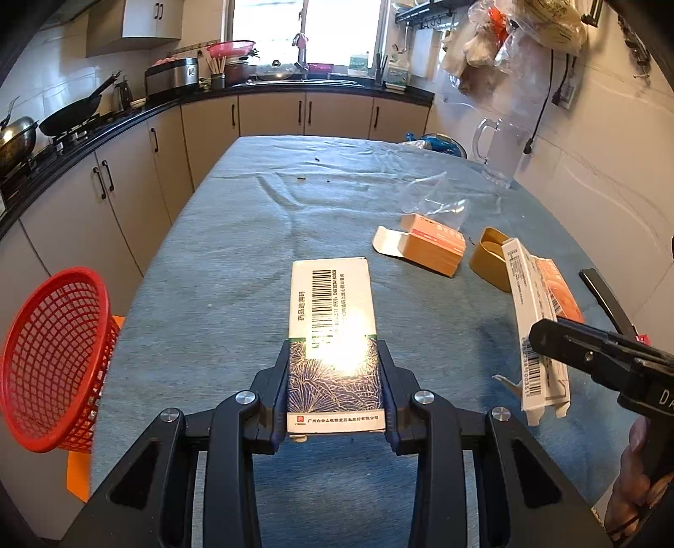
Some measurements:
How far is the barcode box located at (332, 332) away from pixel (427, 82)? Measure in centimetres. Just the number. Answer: 169.6
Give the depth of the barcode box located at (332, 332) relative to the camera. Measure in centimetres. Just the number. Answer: 9.9
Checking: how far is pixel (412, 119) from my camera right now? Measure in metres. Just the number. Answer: 1.232
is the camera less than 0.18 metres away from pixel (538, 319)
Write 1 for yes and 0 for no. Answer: 1
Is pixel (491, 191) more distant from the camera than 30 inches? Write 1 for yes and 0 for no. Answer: 0
